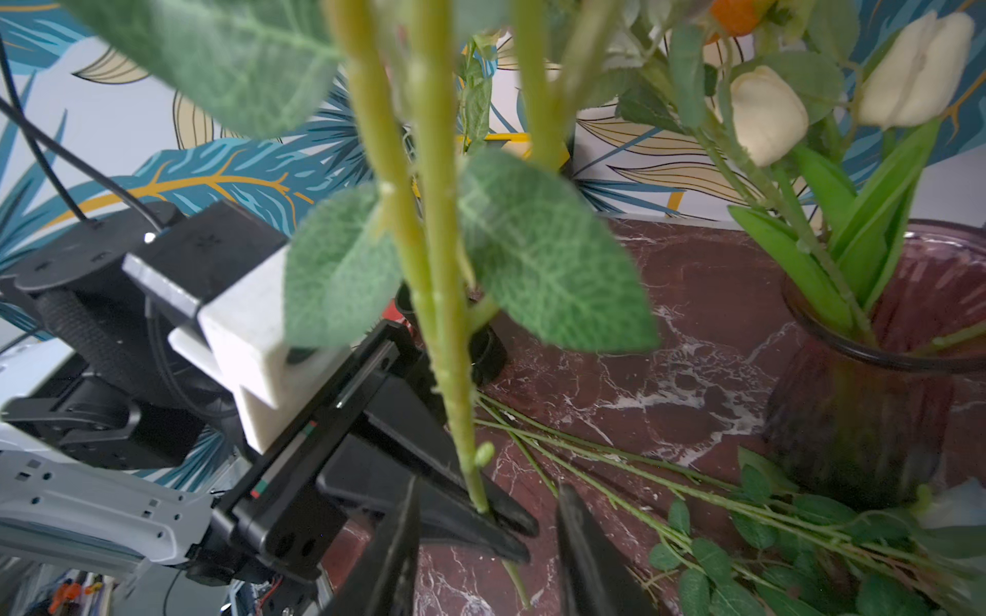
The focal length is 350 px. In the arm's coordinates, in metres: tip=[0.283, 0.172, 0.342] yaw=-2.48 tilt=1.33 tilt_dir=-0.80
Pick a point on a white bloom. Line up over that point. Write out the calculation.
White bloom: at (768, 108)
Going straight down, the gripper lands: below the picture
Offset right in the picture ~ 0.149 m
Offset up in the picture ~ 0.153 m
Picture right, in the arm's axes = (cos(yaw), sin(yaw)) = (cos(-2.48), sin(-2.48)) = (-0.789, -0.614)
Picture up, in the arm's axes = (-sin(yaw), cos(yaw)) = (0.614, -0.789)
Move = offset right * picture right + offset up * picture up = 0.149 * (-0.789, -0.614) + 0.153 * (0.614, -0.789) = (-0.024, -0.212) m
New position = tip + move = (0.283, 0.172) + (-0.024, -0.212) = (0.259, -0.040) m
Distance to move = sqrt((-0.024)**2 + (-0.212)**2) = 0.213 m
Lined up to begin with (within 0.02 m)? 0.213 >= 0.02, so no
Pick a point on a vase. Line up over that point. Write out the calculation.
Vase: at (860, 403)
Going straight down, the gripper lands: below the picture
Offset right in the picture ~ 0.184 m
Offset up in the picture ~ 0.091 m
Picture right, in the arm's axes = (cos(yaw), sin(yaw)) = (cos(-2.48), sin(-2.48)) = (-0.789, -0.614)
Picture up, in the arm's axes = (-sin(yaw), cos(yaw)) = (0.614, -0.789)
Move = offset right * picture right + offset up * picture up = 0.184 * (-0.789, -0.614) + 0.091 * (0.614, -0.789) = (-0.089, -0.185) m
New position = tip + move = (0.283, 0.172) + (-0.089, -0.185) = (0.194, -0.013) m
Distance to move = sqrt((-0.089)**2 + (-0.185)**2) = 0.205 m
Lined up to begin with (within 0.02 m)? 0.205 >= 0.02, so no
